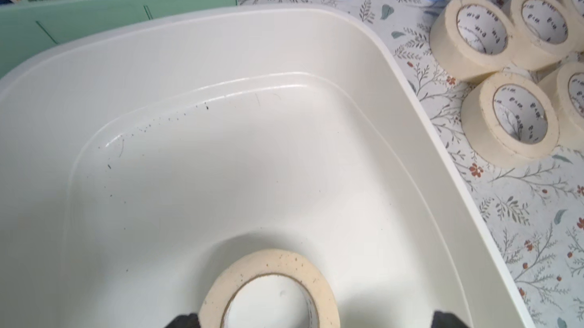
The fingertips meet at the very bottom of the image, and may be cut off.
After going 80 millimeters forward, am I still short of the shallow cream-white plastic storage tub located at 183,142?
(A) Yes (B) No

A

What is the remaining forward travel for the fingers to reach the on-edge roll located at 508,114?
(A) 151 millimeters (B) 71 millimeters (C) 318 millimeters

C

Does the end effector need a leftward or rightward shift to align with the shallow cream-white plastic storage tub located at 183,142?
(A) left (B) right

A

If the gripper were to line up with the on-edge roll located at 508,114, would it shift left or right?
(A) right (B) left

A

